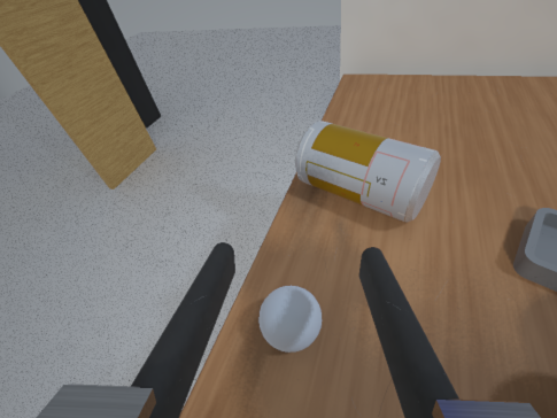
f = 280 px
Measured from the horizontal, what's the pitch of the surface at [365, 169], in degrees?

50 degrees.

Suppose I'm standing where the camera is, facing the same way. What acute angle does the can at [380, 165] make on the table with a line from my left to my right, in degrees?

39 degrees.

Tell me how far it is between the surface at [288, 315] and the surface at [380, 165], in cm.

14.2cm.

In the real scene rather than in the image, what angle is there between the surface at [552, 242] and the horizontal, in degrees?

0 degrees.

